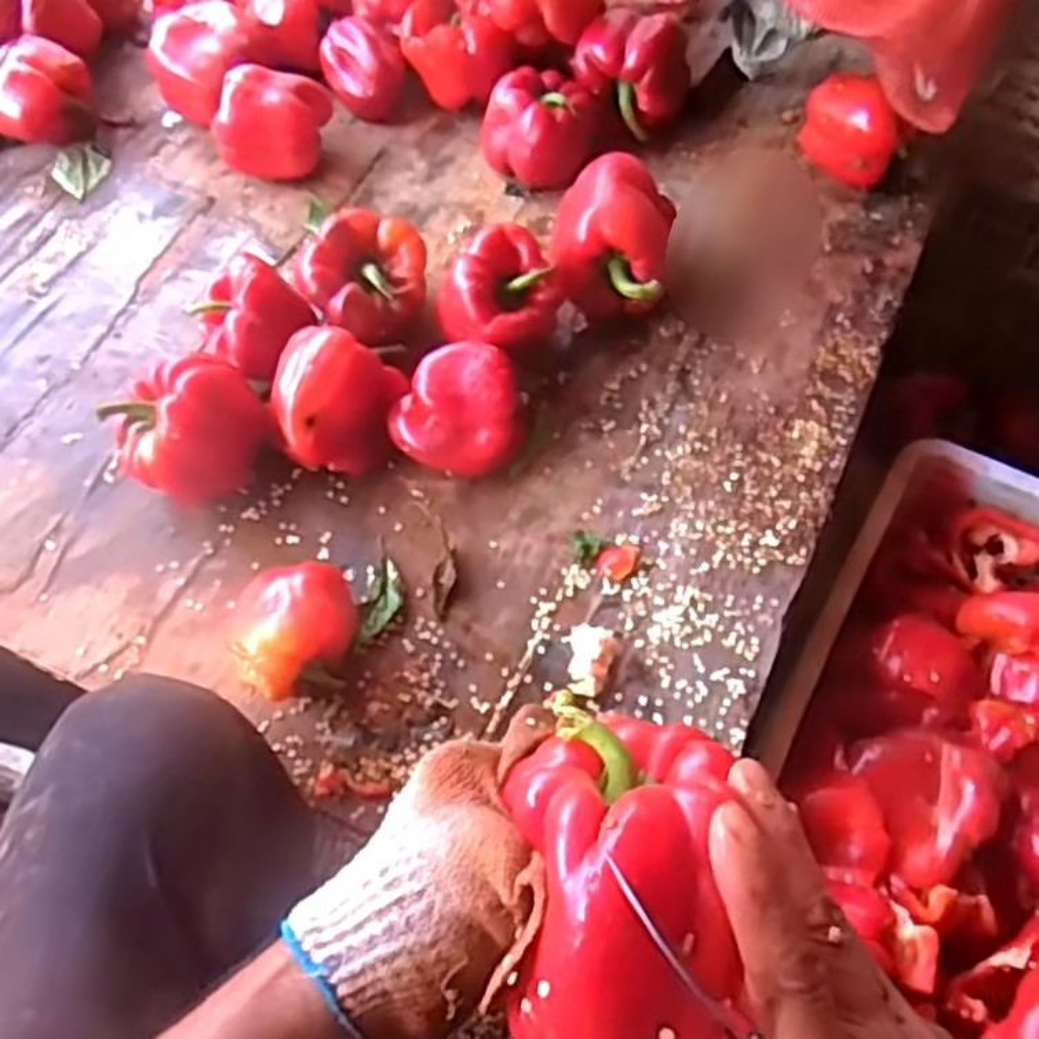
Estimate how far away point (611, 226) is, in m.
0.657
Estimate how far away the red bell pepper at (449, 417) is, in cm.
64.2
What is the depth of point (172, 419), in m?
0.590
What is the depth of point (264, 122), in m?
0.763
